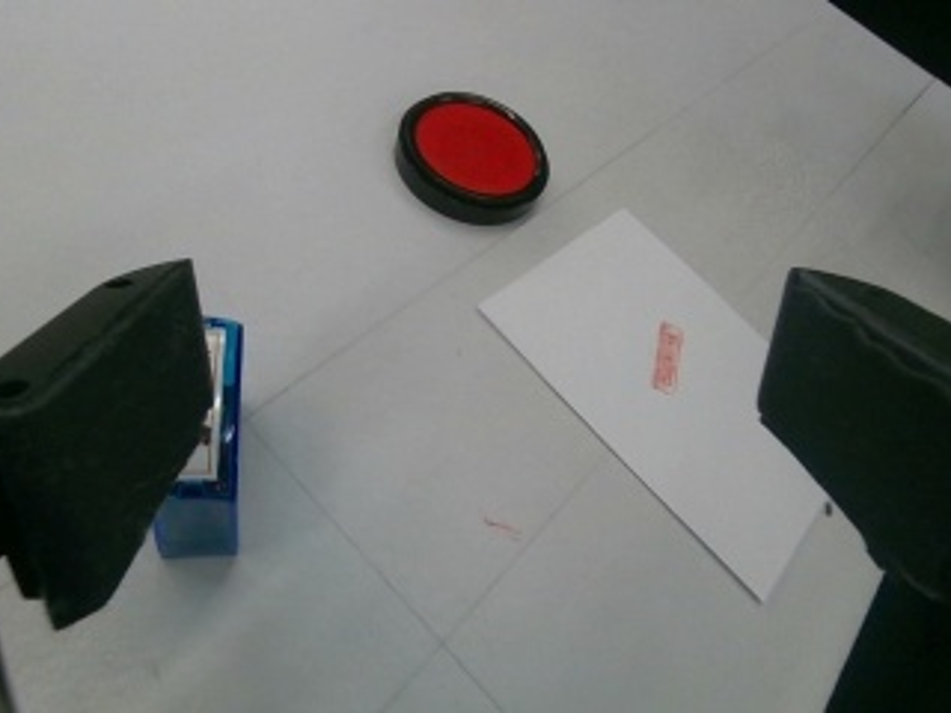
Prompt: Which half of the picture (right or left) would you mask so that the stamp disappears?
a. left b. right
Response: a.

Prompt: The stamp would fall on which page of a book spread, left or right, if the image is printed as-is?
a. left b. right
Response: a.

